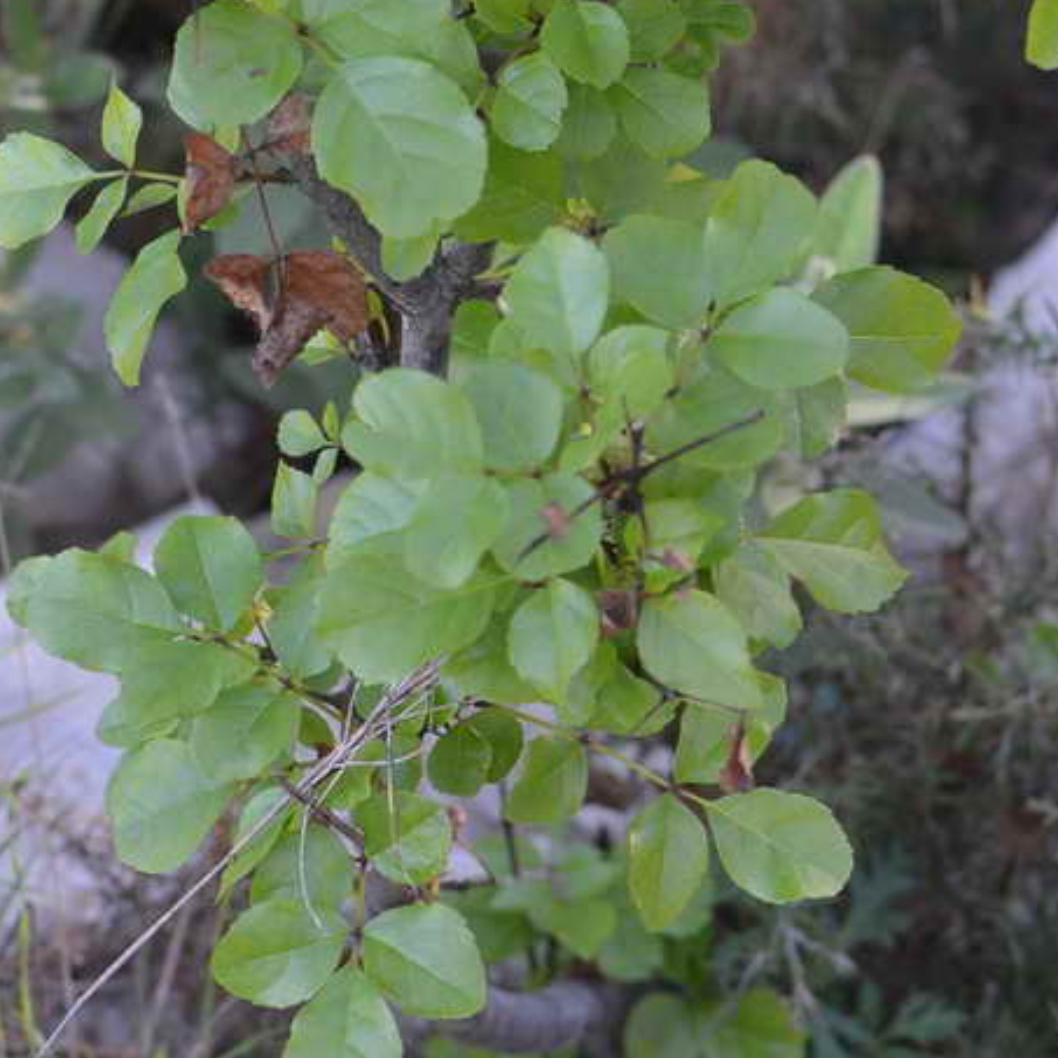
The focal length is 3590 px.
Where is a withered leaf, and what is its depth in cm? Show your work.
Position in the image: (293, 300)
Endpoints: (218, 288), (367, 311)
Apparent span = √((367 − 218)² + (311 − 288)²) = 151 px
Actual span ≈ 3.2 cm
Depth = focal length × actual span / apparent span = 3590 × 3.2 / 151 = 76.1 cm
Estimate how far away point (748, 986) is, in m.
1.008
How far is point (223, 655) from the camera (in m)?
0.735
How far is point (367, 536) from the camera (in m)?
0.672
